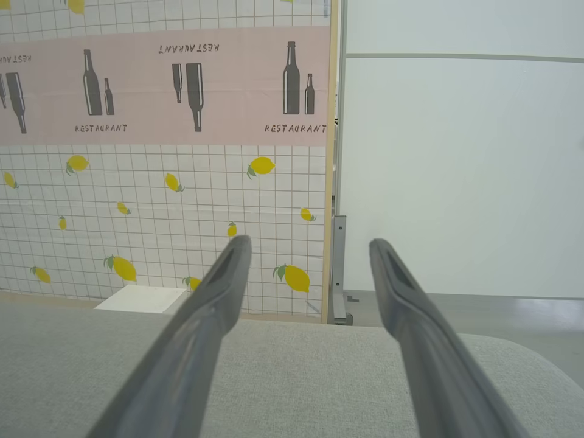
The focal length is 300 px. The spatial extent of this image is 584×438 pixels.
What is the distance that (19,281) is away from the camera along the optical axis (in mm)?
1109

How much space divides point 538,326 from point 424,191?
75.7 cm

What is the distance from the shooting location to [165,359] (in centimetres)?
6.8

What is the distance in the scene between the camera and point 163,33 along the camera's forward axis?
0.82m

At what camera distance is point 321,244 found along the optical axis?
91.4cm

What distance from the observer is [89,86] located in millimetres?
882

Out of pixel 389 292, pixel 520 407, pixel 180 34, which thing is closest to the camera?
pixel 389 292

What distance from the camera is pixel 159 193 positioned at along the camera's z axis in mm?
942

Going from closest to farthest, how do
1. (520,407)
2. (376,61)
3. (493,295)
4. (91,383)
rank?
(520,407) → (91,383) → (376,61) → (493,295)

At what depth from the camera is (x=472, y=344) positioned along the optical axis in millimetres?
423

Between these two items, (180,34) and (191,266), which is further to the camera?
(191,266)

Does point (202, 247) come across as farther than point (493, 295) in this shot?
No

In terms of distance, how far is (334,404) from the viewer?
1.013ft

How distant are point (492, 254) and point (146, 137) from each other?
1.22 m

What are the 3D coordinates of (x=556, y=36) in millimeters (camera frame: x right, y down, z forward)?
(819, -564, 871)

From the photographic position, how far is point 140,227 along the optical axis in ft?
3.22

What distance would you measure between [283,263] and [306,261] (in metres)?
0.07

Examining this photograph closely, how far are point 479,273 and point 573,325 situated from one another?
0.52m

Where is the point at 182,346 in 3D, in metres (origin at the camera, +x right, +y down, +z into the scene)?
(-0.026, 0.030, 0.072)

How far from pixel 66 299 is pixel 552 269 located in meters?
1.75

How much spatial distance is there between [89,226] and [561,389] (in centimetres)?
120.4

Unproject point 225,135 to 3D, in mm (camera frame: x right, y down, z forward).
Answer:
(-189, -240, 874)
